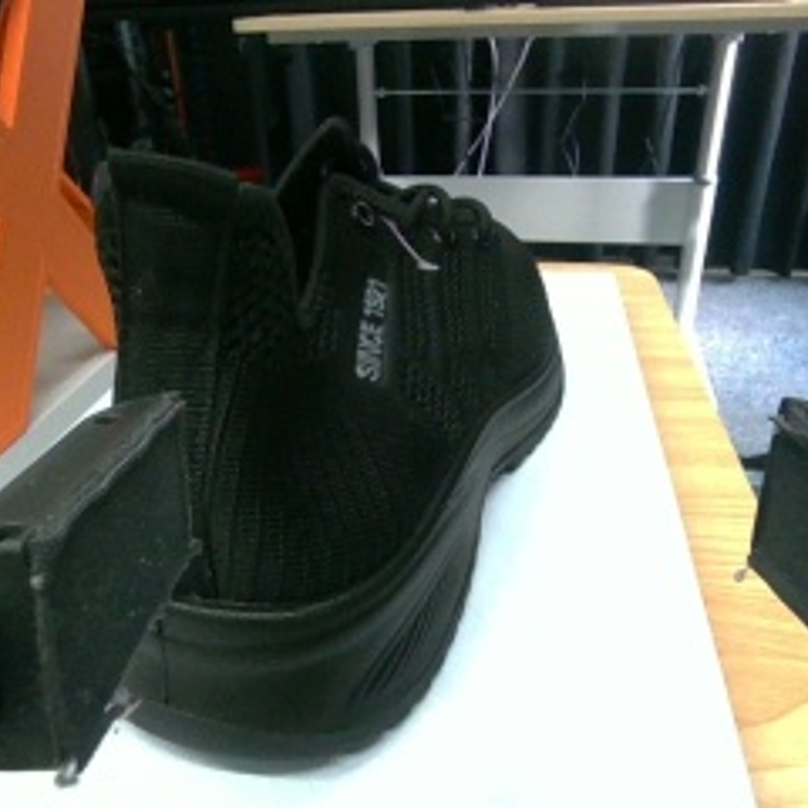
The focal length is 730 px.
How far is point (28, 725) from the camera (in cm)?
6.6
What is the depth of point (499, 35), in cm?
125.5
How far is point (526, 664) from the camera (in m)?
0.184
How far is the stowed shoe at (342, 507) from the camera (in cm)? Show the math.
True size ≈ 15.9 cm
Endpoints: (320, 133), (356, 745)
Size in pixels = √((356 − 320)² + (745 − 133)²) = 613 px
Distance = focal length × true size / size in pixels = 730 × 15.9 / 613 = 18.9 cm
